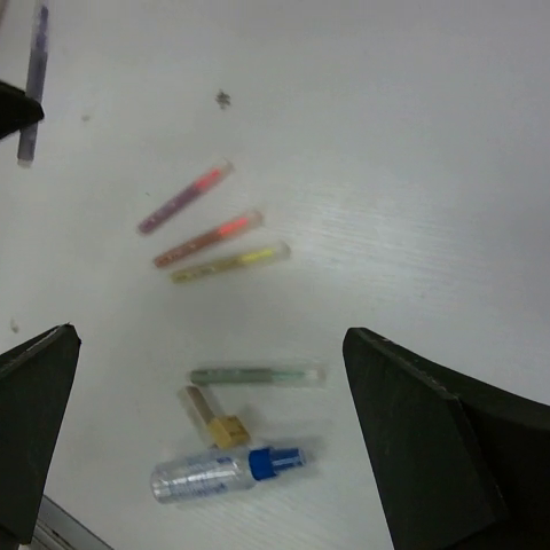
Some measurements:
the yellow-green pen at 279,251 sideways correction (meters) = right by 0.059
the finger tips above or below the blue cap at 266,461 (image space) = above
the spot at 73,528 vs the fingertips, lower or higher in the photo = lower
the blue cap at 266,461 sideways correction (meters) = right by 0.042
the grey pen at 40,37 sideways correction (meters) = left by 0.108
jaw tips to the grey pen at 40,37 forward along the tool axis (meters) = 0.218
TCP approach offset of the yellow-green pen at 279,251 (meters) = 0.184
